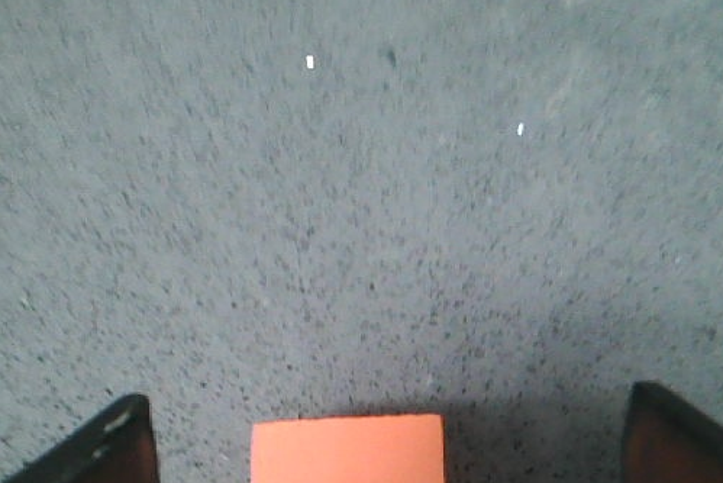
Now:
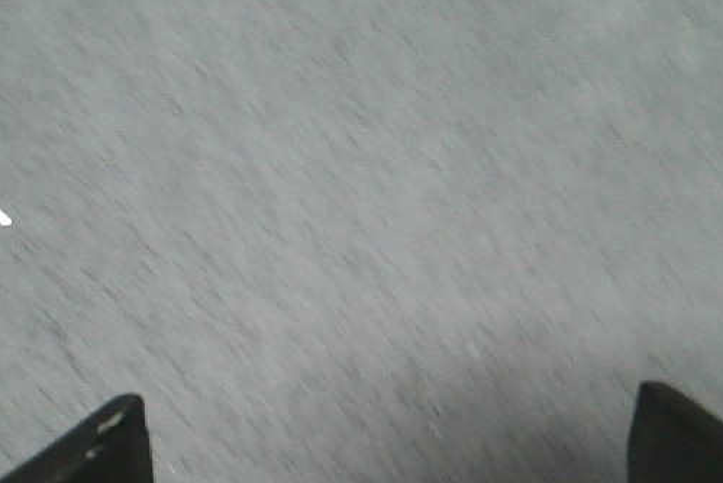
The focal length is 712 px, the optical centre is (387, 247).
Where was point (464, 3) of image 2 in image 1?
[402, 92]
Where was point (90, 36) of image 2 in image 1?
[7, 162]
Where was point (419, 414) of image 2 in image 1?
out of view
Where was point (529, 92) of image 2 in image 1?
[470, 189]
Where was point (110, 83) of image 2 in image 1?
[25, 213]
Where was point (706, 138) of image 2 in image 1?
[667, 231]
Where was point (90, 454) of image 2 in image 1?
on the gripper
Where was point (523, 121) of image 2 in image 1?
[463, 224]
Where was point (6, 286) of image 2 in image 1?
out of view
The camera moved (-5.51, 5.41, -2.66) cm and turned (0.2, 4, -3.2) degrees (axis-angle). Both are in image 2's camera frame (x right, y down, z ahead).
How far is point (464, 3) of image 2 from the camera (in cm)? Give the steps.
Same point in image 1: (402, 92)
Lens distortion: small
With the camera's turn undone = (402, 92) rotated by (-0.2, -4, 3.2) degrees = (361, 94)
Shift in x = 361 - 464 = -103 px
Pixels from centre = 361 - 387 = -26 px
Depth = (focal length × move right - pixels from centre × move ahead) / shift = (712 × (-5.51) - (-26) × (-2.66)) / (-103) = (-3923.12 - 69.16) / (-103) = -3992.28 / (-103) = 38.8 cm
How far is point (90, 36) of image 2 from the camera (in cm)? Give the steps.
Same point in image 1: (7, 162)
Lens distortion: small
With the camera's turn undone = (7, 162) rotated by (-0.2, -4, 3.2) degrees = (-54, 138)
Shift in x = -54 - 90 = -144 px
Pixels from centre = -54 - 387 = -441 px
Depth = (focal length × move right - pixels from centre × move ahead) / shift = (712 × (-5.51) - (-441) × (-2.66)) / (-144) = (-3923.12 - 1173.06) / (-144) = -5096.18 / (-144) = 35.4 cm
